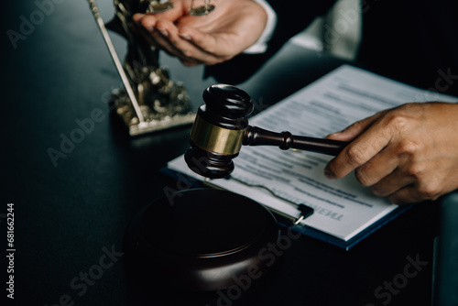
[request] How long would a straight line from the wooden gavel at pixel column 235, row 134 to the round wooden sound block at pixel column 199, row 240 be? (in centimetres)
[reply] In the real scene, the wooden gavel at pixel column 235, row 134 and the round wooden sound block at pixel column 199, row 240 are separated by 8.6 cm, point to point.
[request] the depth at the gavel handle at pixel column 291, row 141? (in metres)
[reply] Along the camera's viewing axis, the gavel handle at pixel column 291, row 141 is 0.628 m out.
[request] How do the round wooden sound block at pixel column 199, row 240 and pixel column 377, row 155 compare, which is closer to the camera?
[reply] Checking the round wooden sound block at pixel column 199, row 240 against pixel column 377, row 155, the one with less depth is the round wooden sound block at pixel column 199, row 240.
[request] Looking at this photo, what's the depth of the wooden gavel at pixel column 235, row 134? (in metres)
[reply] The distance from the camera to the wooden gavel at pixel column 235, row 134 is 0.584 m.
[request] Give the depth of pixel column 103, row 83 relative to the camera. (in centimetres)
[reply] Measured from the camera, pixel column 103, row 83 is 91.1 cm away.
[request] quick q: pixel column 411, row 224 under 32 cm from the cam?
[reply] No.
